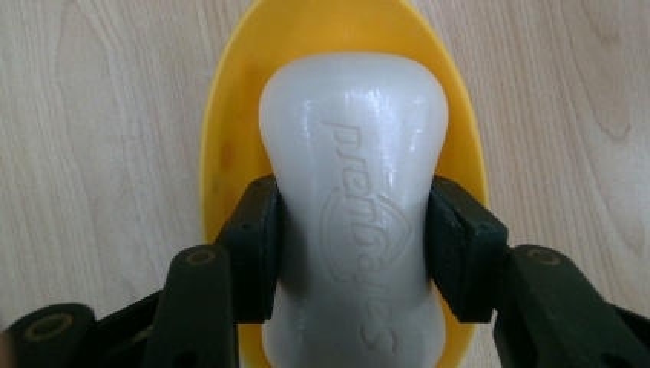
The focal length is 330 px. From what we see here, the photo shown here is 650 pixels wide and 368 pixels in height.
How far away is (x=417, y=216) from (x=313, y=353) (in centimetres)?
3.7

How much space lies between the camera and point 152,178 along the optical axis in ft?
0.468

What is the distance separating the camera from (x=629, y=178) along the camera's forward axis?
14.5cm

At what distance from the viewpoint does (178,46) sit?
0.141m

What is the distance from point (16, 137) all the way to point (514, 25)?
8.62 inches

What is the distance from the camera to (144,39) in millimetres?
140

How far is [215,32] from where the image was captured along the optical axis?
0.461ft

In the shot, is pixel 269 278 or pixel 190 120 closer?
pixel 269 278

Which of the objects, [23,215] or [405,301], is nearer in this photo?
[405,301]

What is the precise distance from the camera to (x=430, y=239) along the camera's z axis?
0.081m

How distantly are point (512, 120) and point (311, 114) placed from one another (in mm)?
115

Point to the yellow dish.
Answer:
[232, 115]

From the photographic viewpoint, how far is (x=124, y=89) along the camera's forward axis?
141mm

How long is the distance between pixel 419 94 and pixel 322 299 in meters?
0.048

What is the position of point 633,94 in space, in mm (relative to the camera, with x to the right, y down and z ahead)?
(135, -39, 144)

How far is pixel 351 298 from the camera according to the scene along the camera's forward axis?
0.226 ft

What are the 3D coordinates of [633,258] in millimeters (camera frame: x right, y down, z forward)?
(137, 33, 147)

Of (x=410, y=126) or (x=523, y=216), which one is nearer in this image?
(x=410, y=126)
